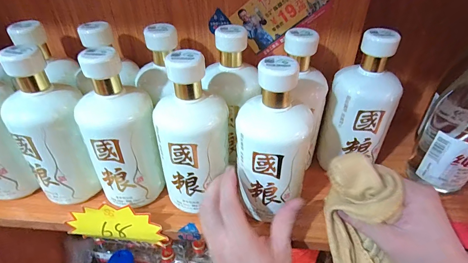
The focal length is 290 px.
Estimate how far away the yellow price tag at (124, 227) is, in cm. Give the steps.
Edge pixels: (67, 224), (167, 237)
True span ~ 12.1 cm
Span in pixels = sqrt((167 - 67)**2 + (237 - 224)**2) = 101 px
Distance = focal length * true span / span in pixels = 290 * 12.1 / 101 = 34.7 cm
